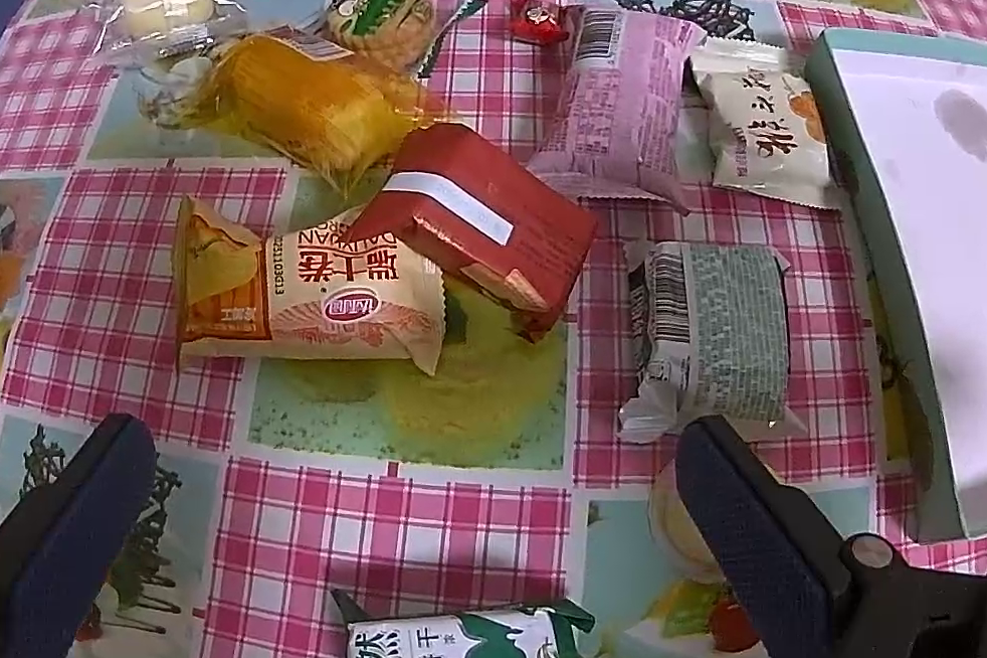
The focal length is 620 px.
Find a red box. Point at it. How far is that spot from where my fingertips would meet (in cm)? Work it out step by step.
Where the fingertips would meet: pixel (410, 403), depth ≈ 13.1 cm
Red box: pixel (455, 198), depth ≈ 19.2 cm
Ahead = object depth - fingertip depth = 19.2 - 13.1 = 6.1 cm
Right of the fingertips ≈ 1.4 cm
Down from the fingertips ≈ -4.8 cm
Total distance = sqrt(ahead^2 + right^2 + down^2) = sqrt(6.1^2 + 1.4^2 + (-4.8)^2) = 7.9 cm
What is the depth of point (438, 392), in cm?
21.1
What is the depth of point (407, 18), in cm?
26.5
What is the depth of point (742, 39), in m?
0.268
